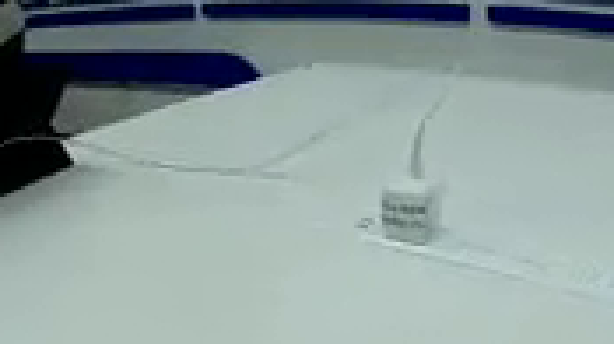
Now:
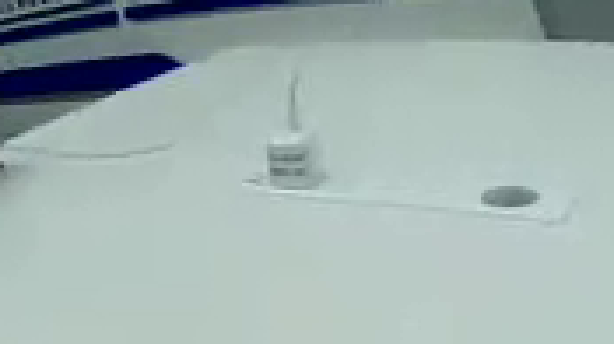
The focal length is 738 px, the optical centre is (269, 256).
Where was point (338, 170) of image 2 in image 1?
[460, 228]
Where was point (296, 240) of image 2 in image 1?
[412, 305]
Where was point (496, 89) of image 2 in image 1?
[609, 148]
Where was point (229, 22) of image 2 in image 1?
[310, 32]
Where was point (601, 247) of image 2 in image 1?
out of view
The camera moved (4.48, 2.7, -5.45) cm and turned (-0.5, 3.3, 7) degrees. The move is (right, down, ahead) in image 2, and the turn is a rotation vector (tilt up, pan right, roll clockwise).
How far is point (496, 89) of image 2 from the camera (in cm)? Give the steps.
Match in image 1: (609, 148)
Lens distortion: too large to triangulate
Depth by eye ≈ 77.5 cm
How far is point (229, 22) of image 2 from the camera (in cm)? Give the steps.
Match in image 1: (310, 32)
Lens distortion: too large to triangulate
Depth by eye ≈ 273.7 cm
